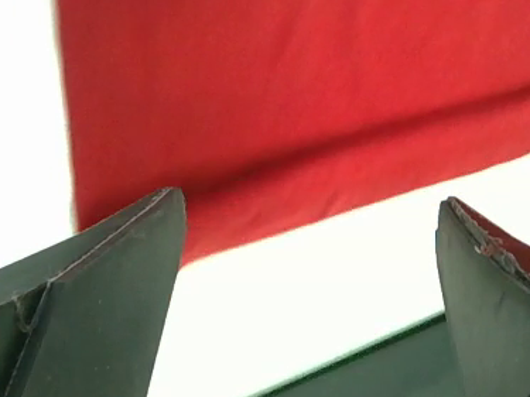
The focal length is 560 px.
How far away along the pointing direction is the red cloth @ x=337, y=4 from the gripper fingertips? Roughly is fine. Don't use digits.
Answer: Fifteen centimetres
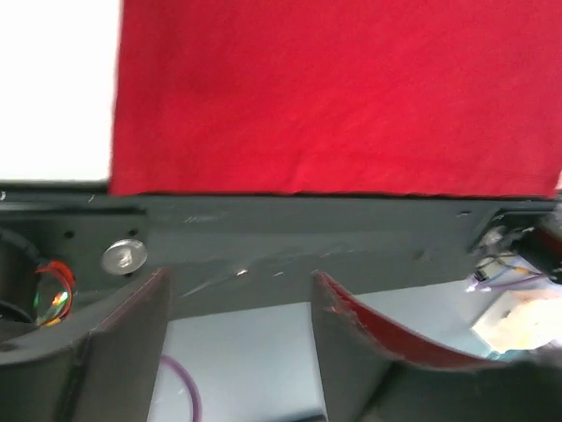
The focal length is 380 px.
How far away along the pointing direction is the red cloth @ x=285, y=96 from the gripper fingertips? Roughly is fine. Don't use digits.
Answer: Fourteen centimetres
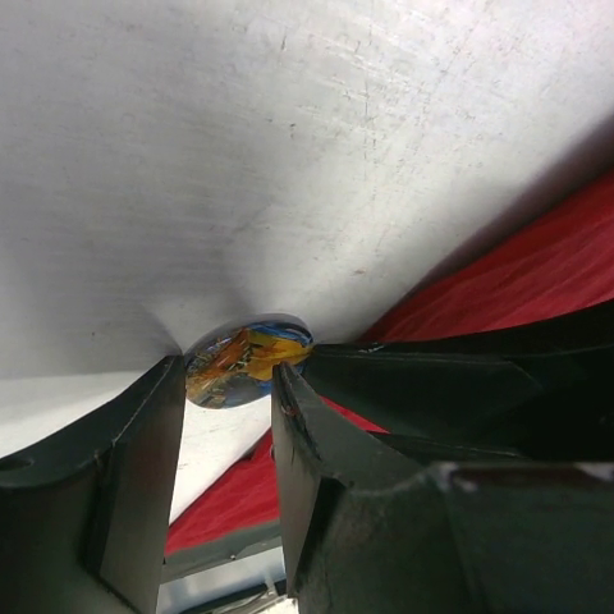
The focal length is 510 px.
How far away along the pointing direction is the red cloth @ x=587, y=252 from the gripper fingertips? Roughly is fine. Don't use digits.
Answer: Six centimetres
